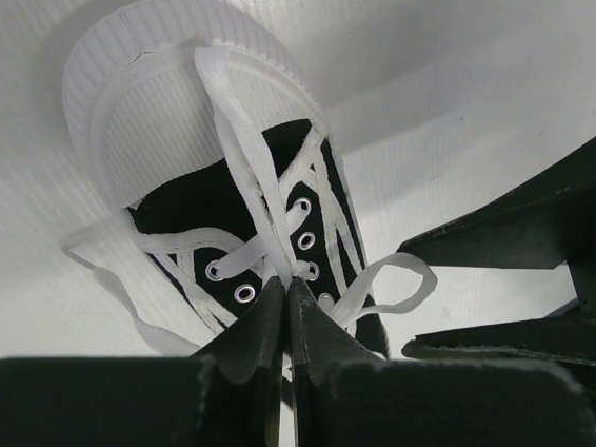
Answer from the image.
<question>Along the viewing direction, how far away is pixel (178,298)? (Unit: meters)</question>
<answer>0.224 m.</answer>
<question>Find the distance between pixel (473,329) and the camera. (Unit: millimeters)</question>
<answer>147 mm.</answer>
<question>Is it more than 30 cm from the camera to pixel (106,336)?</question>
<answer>No.</answer>
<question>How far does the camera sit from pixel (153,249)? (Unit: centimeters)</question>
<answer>15.3 cm.</answer>
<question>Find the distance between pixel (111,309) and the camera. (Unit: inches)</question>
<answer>8.3 in.</answer>
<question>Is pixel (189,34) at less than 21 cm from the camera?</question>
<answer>Yes.</answer>
